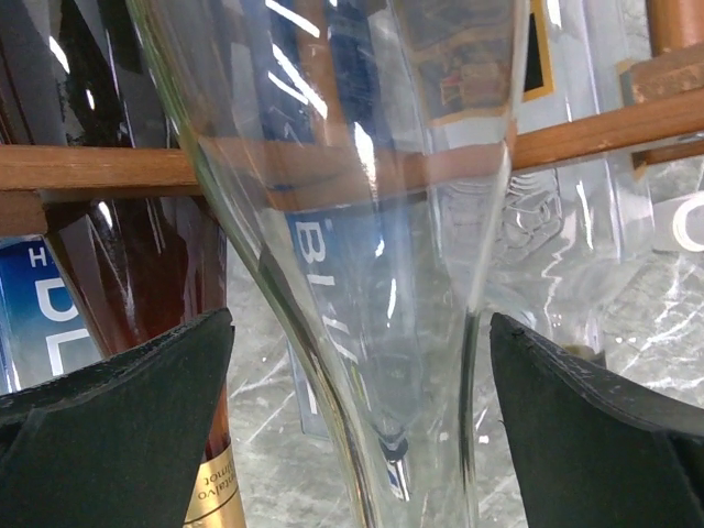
How far are the tips of the gripper jaws from the bottle @ x=135, y=248 in meters?
0.079 meters
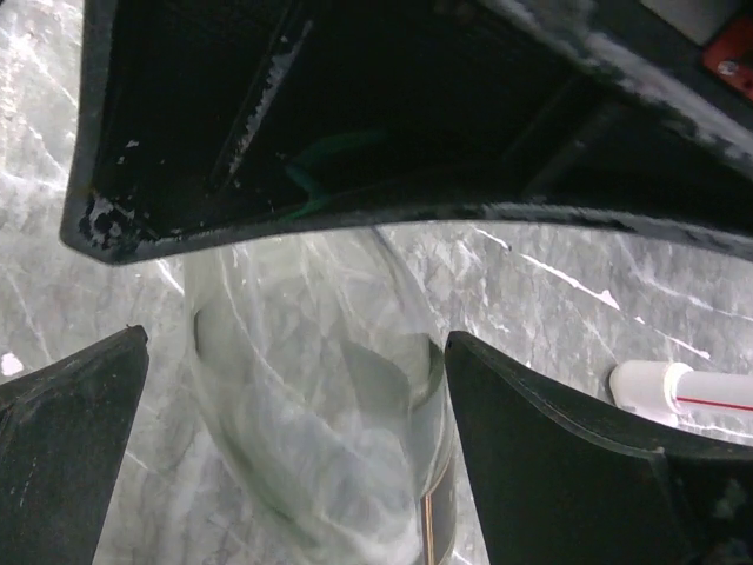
How far are the tips of the gripper jaws from the bottle in meters?
0.015 meters
